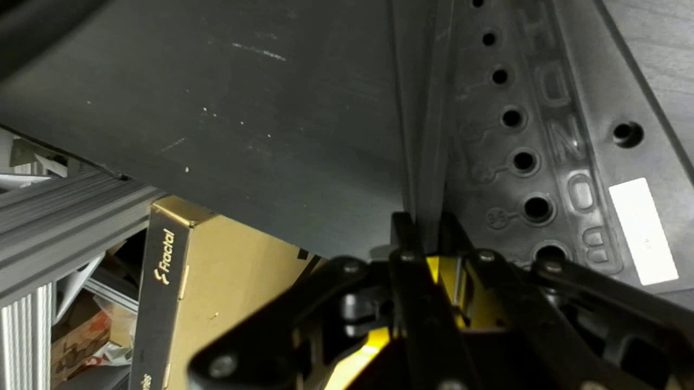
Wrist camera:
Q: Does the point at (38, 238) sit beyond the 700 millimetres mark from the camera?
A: no
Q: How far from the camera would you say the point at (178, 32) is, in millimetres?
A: around 227 millimetres
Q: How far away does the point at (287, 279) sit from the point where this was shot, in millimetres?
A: around 697 millimetres
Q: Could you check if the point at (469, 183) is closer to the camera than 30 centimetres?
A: yes
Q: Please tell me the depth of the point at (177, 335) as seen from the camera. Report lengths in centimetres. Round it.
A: around 44 centimetres
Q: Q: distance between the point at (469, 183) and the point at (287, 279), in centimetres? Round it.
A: around 56 centimetres
